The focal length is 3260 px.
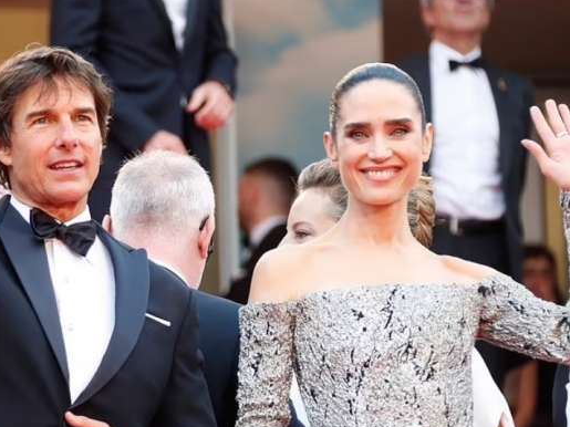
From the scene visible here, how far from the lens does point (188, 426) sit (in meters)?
6.48

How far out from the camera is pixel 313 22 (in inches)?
583

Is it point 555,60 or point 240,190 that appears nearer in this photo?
point 240,190

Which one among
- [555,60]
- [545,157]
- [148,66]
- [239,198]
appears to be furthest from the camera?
[555,60]

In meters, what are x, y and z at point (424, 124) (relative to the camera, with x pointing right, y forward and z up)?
(0.28, 6.44, 0.18)

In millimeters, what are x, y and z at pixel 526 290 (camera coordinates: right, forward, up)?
(477, 6447, -152)

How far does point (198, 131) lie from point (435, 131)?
1.02 meters

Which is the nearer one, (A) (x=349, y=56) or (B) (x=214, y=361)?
(B) (x=214, y=361)

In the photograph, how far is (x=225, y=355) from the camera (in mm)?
7084

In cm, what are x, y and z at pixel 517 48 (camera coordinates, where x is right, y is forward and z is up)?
(130, 1825, 93)

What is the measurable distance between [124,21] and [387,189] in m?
5.32

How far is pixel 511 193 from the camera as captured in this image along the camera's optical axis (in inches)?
487

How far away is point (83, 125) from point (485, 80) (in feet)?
20.5

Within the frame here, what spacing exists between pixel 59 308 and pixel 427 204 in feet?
6.26

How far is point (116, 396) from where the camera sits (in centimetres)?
619

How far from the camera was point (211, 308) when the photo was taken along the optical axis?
7156 mm

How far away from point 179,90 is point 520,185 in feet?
5.16

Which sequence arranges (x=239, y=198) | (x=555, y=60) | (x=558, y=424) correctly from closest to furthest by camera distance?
(x=558, y=424) → (x=239, y=198) → (x=555, y=60)

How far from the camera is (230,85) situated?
38.9 ft

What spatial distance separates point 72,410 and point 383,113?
834mm

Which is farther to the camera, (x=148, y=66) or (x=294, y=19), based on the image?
(x=294, y=19)

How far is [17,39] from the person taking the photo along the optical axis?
15100mm

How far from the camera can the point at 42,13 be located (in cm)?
1497
